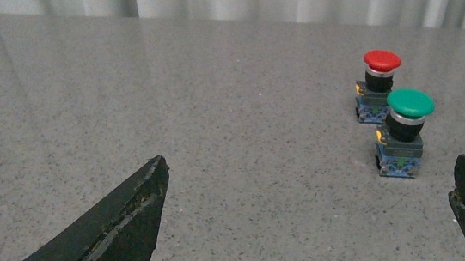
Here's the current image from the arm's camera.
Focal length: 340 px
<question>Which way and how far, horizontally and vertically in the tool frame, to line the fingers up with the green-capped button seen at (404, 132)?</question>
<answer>Shift 9.6cm right and 9.9cm down.</answer>
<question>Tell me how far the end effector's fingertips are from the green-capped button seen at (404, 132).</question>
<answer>Around 20.0cm to the green-capped button seen at (404, 132).</answer>
